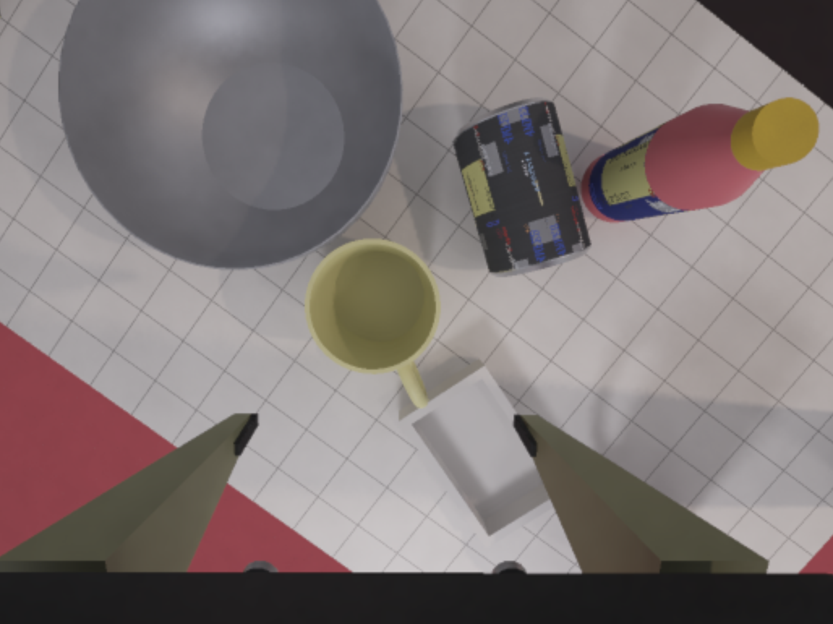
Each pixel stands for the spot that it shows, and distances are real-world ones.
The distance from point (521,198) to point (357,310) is 15.6 cm.
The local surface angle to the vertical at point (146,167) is 33 deg.
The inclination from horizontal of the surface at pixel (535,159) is 6 deg.
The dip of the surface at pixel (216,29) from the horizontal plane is 47 deg.
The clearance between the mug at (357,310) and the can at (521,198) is 4.4 cm.
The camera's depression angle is 83 deg.
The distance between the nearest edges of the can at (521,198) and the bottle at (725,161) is 2.1 cm.
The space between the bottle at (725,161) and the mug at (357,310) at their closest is 14.1 cm.
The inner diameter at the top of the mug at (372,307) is 8.2 cm.
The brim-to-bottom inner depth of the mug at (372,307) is 7.6 cm.
